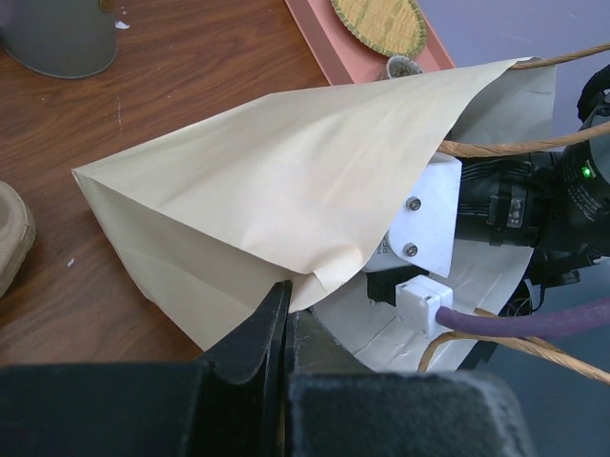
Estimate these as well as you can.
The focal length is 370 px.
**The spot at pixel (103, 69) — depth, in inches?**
15.3 inches

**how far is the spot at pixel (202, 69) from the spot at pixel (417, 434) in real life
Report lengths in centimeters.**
48.6 centimeters

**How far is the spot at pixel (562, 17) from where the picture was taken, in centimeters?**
55.9 centimeters

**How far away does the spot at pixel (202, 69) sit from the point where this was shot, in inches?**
17.5 inches

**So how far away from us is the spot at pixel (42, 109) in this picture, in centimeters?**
35.5 centimeters

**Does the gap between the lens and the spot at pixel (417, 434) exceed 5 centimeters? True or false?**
false

